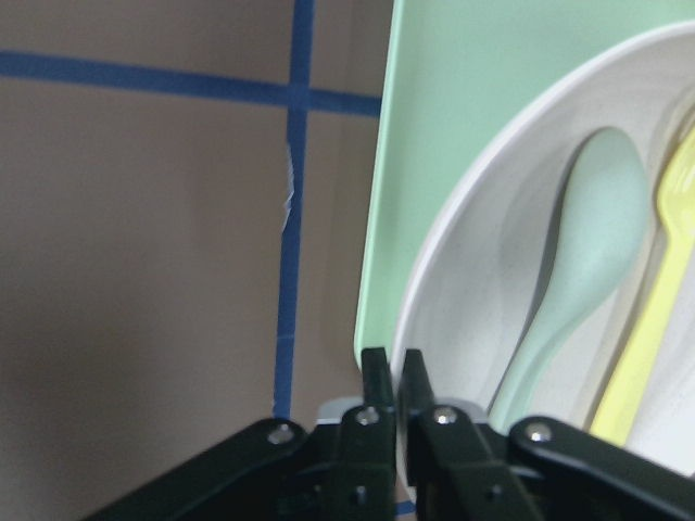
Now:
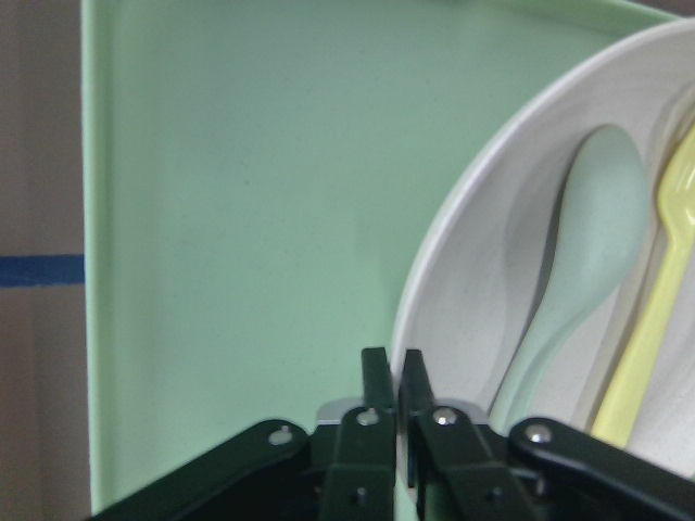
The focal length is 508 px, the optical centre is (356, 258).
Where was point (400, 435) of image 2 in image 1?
moved
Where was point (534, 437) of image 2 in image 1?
on the gripper
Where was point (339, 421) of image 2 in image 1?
on the gripper
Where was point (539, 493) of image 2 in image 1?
on the gripper
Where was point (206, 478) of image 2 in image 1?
on the gripper
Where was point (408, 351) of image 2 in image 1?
on the gripper
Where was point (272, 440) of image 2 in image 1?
on the gripper
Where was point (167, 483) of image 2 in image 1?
on the gripper
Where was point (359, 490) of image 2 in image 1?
on the gripper
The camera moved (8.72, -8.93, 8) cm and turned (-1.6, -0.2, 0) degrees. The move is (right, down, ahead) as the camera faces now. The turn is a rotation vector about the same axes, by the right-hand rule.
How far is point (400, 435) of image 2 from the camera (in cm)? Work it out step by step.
In image 1: it moved, so can't triangulate
Depth by eye ≈ 13.3 cm
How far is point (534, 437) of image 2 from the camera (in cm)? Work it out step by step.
In image 1: it moves with the camera, so can't triangulate
Depth by eye ≈ 10.5 cm
